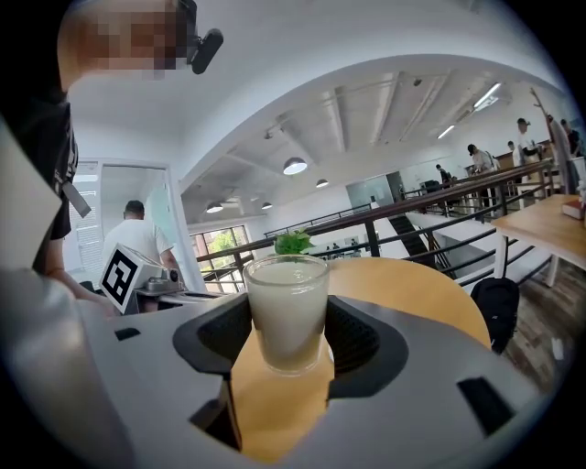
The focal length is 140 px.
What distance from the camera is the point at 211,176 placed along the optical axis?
13.259 feet

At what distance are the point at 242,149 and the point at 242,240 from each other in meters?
4.769

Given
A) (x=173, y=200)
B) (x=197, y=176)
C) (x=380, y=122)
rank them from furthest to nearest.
(x=380, y=122), (x=197, y=176), (x=173, y=200)

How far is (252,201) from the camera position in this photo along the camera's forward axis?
559.4 cm

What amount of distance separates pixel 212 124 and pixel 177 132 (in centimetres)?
97.9

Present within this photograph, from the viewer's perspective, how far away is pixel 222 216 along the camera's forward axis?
531.7cm

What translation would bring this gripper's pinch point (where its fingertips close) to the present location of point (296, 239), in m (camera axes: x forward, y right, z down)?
(0.501, 0.035, -0.011)

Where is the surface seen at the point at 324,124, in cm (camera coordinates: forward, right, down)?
(342.9, 103.5, -316.0)

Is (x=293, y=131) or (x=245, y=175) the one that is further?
(x=245, y=175)

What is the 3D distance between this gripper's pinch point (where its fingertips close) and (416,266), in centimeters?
63.5

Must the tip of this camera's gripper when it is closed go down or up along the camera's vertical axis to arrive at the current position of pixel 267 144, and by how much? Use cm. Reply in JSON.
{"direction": "up", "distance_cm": 254.5}

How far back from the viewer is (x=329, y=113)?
299.7 centimetres

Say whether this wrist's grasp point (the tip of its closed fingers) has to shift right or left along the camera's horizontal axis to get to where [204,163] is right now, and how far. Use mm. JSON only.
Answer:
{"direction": "left", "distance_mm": 1086}

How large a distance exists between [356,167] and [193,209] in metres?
6.833

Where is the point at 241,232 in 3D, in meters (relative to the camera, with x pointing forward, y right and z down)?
(7.085, -2.596, 0.116)

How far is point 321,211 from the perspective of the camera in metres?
6.270

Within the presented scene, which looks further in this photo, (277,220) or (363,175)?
(277,220)

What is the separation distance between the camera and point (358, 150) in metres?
5.219

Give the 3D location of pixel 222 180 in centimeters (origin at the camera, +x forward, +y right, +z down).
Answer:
(455.2, -247.2, -179.3)

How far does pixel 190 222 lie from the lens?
4182 millimetres

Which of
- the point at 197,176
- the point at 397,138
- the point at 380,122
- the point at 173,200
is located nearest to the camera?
the point at 173,200

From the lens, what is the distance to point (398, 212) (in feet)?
2.574

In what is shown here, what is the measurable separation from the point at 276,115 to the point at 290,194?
17.862ft

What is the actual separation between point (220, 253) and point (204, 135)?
148.7cm

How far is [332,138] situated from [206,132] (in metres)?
4.446

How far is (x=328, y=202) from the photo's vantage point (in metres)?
6.124

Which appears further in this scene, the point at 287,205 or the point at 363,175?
the point at 287,205
